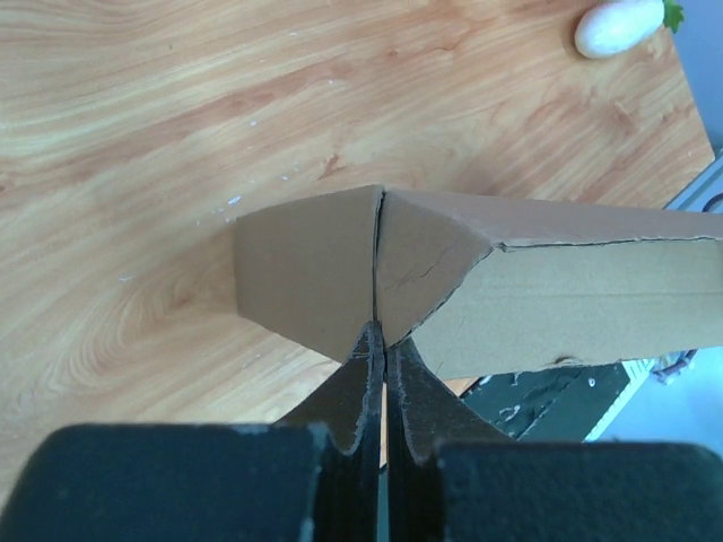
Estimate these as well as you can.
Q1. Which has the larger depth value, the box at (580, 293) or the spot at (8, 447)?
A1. That's the spot at (8, 447).

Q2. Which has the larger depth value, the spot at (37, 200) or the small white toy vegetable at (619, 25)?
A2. That's the small white toy vegetable at (619, 25).

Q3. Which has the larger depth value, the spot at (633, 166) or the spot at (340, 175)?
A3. That's the spot at (633, 166).

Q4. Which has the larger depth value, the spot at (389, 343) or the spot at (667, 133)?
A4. That's the spot at (667, 133).

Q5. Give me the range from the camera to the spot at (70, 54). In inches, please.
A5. Around 11.1 inches.

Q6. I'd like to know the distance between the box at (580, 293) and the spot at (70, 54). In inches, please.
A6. About 11.7 inches.

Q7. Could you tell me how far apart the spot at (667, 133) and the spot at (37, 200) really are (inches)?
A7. I'd say 24.4 inches.

